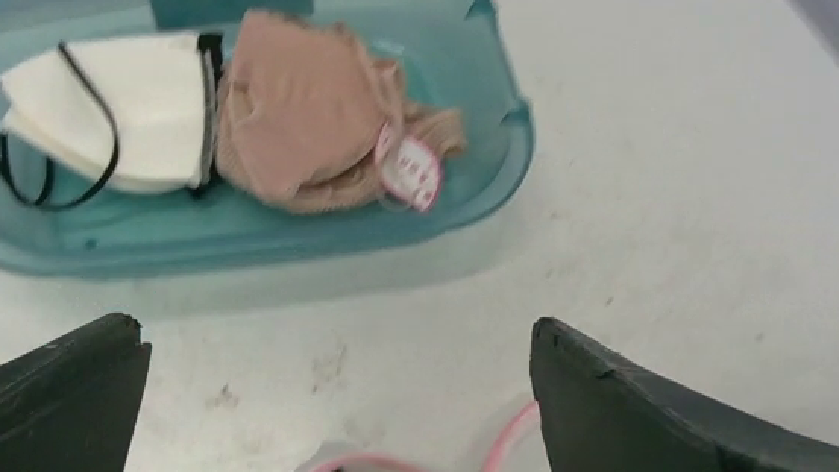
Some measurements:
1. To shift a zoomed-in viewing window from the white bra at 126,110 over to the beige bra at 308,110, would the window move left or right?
right
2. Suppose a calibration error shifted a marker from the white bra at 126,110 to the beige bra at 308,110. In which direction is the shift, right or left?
right
